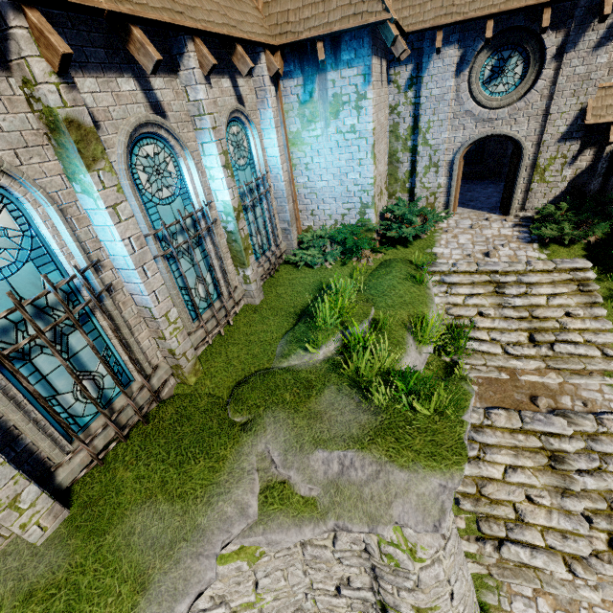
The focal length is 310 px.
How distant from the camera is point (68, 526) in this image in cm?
408

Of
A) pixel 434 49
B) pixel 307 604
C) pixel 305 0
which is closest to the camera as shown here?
pixel 307 604

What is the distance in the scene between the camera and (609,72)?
28.8 feet

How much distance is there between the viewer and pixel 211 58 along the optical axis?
5676mm

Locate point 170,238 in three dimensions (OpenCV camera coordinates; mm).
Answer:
(-2545, -1259, 5715)

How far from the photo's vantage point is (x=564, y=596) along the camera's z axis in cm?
590

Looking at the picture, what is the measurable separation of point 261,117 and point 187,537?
9.53 meters

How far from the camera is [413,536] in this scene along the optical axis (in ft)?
13.7

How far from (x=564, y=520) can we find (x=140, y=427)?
866cm

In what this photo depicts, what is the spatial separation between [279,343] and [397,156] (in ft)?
29.8

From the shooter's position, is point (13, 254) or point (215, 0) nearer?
point (13, 254)

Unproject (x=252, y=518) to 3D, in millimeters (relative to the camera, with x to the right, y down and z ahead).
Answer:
(-766, 3001, 4336)

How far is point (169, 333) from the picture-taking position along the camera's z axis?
564 centimetres

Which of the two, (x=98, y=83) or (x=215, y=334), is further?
(x=215, y=334)

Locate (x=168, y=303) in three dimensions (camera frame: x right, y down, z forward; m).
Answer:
(-2.51, -0.06, 5.56)

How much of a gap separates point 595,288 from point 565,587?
7155mm

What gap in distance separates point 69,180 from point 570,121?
1322 cm

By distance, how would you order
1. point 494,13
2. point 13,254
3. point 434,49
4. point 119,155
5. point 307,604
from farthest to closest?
point 434,49 > point 494,13 > point 307,604 > point 119,155 > point 13,254

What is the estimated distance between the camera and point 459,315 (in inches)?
358

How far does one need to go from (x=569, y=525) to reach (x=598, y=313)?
5.33 m

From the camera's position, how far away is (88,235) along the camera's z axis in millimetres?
4582

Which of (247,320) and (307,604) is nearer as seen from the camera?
(307,604)

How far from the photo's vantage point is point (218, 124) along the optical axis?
6453 mm
